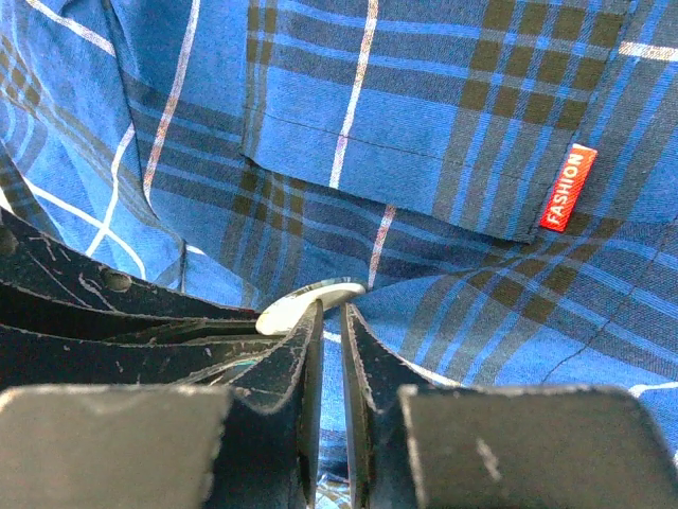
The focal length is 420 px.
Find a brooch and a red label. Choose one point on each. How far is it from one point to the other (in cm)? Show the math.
Brooch: pixel (302, 303), depth: about 14.3 cm
Red label: pixel (569, 188), depth: about 12.3 cm
Gap across the image: about 8.9 cm
Depth gap = 14.3 - 12.3 = 2.0 cm
Distance = sqrt(gap across the image^2 + depth gap^2) = sqrt(8.9^2 + 2.0^2) = 9.1 cm
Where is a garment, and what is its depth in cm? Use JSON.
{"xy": [424, 106], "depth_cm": 12.9}
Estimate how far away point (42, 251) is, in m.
0.102
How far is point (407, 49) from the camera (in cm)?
12.9
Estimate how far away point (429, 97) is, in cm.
12.8
